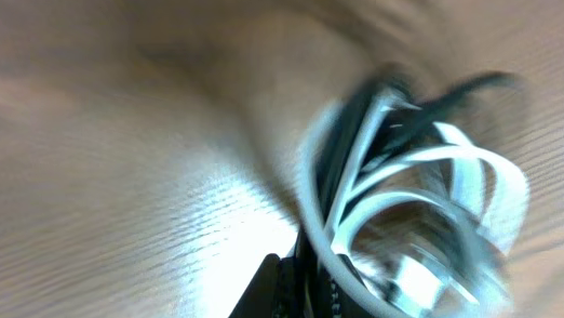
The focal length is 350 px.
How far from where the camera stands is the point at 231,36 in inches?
6.06

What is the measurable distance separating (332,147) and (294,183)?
2.5cm

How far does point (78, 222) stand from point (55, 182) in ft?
0.07

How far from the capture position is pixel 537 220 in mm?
202

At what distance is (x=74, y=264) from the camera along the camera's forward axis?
6.53 inches

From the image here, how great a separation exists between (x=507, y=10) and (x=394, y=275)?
15.3cm

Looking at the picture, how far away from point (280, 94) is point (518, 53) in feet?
0.43

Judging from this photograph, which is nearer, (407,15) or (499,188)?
(407,15)

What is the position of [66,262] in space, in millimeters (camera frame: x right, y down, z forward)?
(-96, 46, 165)

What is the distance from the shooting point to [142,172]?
161 millimetres

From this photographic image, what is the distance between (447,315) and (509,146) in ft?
0.35

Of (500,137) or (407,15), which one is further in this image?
(500,137)

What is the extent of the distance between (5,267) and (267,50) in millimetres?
148

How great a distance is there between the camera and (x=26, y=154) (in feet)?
0.50

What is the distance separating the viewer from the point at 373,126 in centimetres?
16.9

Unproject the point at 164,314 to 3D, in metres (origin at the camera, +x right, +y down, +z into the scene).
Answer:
(-0.057, 0.076, 0.178)

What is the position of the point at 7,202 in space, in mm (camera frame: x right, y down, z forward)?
(-115, 18, 156)

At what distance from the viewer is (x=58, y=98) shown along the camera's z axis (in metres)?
0.15

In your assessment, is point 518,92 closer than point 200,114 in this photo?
No

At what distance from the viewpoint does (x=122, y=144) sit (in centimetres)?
15.7

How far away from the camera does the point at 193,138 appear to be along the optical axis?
16.1cm
